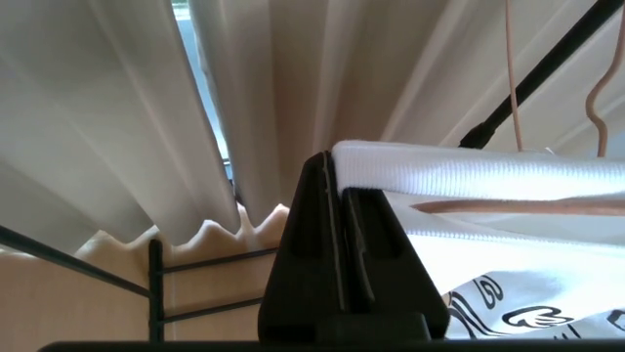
Comparing the spot at (535, 82) with the spot at (474, 19), the nearer to the camera is the spot at (535, 82).
Between the spot at (233, 214) and the spot at (302, 155), the greater distance from the camera belongs to the spot at (233, 214).
The depth of the spot at (181, 216) is 104.7 cm.
The distance between the lens and the spot at (194, 211) is 105.2 cm.
The depth at the spot at (231, 315) is 108.5 cm.
